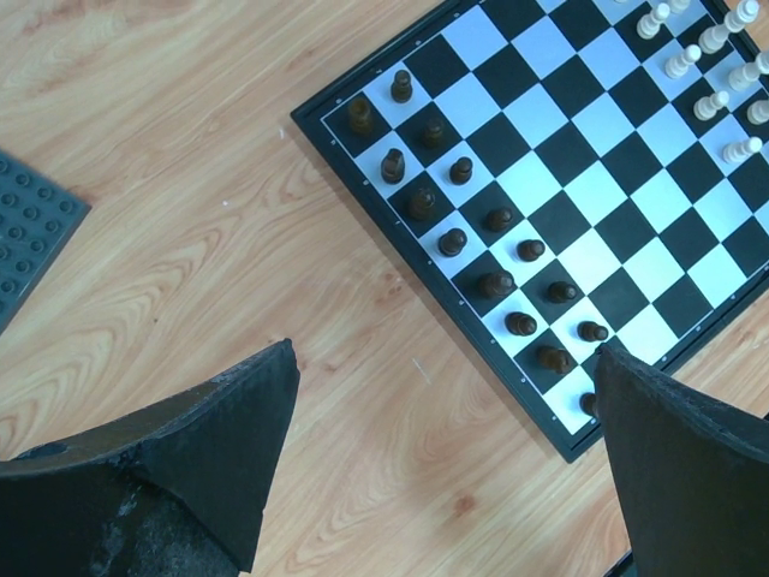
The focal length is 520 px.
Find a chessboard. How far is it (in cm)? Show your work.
Location: (603, 192)
Opposite edges: (429, 289), (746, 35)
Size in pixels = √((746 - 429)² + (289 - 35)²) = 406 px
Real size ≈ 31.5 cm
Distance from the camera = focal length · real size / size in pixels = 520 · 31.5 / 406 = 40.3 cm
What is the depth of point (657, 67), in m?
0.39
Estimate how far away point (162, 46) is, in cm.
36.7
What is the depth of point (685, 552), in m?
0.09
